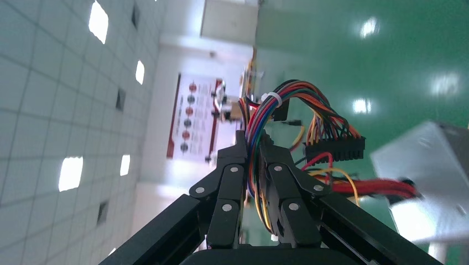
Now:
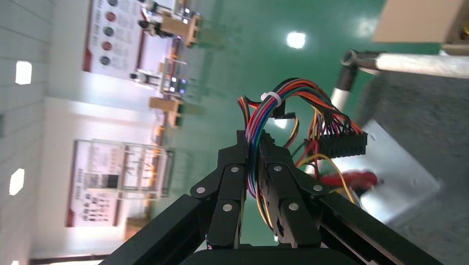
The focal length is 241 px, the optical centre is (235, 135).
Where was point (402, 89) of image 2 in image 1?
out of view
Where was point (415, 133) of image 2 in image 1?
out of view
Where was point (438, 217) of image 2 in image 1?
out of view
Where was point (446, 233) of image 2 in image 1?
out of view
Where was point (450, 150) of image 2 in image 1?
out of view
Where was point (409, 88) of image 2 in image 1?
out of view
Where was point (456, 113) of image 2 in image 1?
out of view
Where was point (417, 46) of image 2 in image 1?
out of view
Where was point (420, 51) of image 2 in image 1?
out of view
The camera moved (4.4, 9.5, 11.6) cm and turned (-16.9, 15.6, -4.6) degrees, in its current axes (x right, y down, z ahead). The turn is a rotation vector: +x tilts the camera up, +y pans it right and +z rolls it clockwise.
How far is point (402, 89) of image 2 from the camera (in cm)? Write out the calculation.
Match in image 1: out of view, so can't triangulate
Depth ≈ 44.1 cm
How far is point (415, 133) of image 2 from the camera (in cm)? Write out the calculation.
Match in image 1: out of view, so can't triangulate
Depth ≈ 41.2 cm
